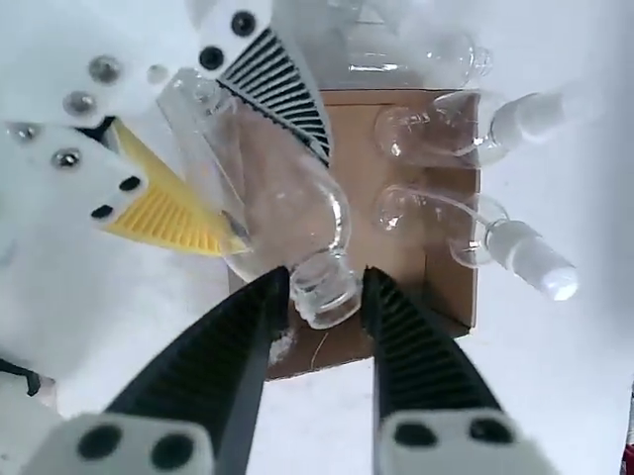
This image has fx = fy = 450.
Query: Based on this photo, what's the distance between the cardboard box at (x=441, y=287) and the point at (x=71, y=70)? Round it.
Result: 30 cm.
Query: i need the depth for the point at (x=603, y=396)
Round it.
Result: 44 cm.
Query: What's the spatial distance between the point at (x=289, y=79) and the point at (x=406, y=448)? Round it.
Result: 11 cm.
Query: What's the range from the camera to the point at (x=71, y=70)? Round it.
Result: 9 cm.
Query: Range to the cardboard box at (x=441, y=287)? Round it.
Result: 34 cm.
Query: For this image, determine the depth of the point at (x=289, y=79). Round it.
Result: 14 cm.
